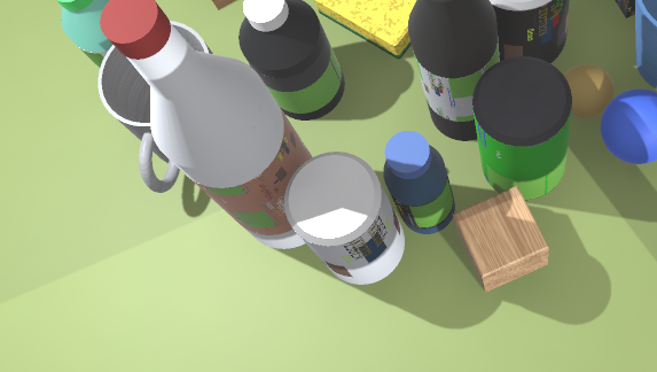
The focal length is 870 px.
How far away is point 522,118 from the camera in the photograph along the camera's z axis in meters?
0.563

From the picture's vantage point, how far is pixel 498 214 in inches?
24.33

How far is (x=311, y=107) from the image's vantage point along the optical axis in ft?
2.333

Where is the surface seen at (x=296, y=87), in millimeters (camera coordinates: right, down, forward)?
(-25, -76, 676)

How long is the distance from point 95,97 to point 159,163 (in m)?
0.094

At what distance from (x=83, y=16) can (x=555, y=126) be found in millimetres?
368

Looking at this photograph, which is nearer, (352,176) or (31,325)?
(352,176)

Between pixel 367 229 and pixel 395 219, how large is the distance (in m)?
0.067

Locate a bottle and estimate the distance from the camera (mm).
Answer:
[419, 183], 586 mm

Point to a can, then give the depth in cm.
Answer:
(345, 217), 56.7 cm

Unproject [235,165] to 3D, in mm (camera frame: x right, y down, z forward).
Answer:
(-56, -12, 535)

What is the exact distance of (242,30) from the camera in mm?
655

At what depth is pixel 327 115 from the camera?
0.731 metres

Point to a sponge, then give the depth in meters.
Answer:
(369, 1), 0.728 meters

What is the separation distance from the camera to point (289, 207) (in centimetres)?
57.9

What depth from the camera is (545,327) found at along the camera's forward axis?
2.084ft

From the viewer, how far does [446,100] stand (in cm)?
62.8

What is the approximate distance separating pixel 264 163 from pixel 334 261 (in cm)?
9.6
